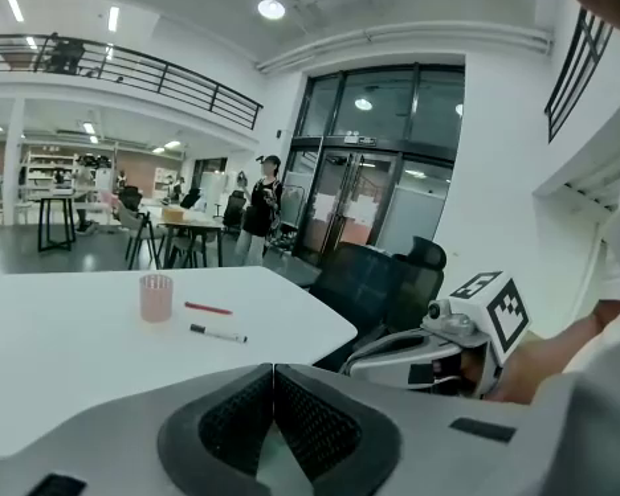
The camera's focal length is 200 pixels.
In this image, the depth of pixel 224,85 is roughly 385 centimetres.
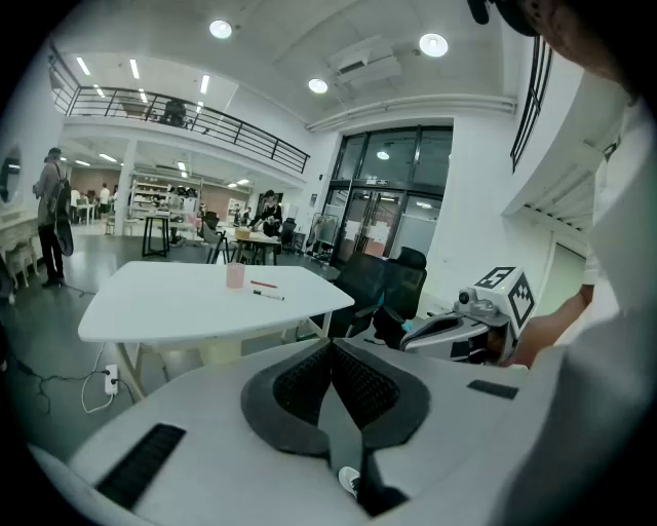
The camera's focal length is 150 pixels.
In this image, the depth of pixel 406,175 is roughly 344 centimetres.
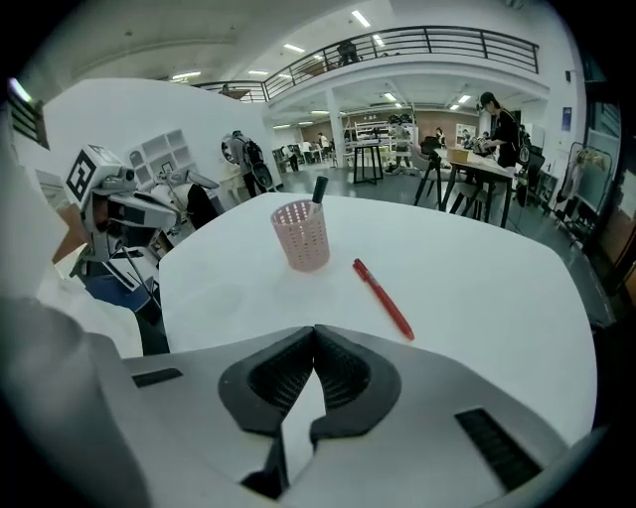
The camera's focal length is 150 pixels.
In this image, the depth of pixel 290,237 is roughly 23 centimetres.
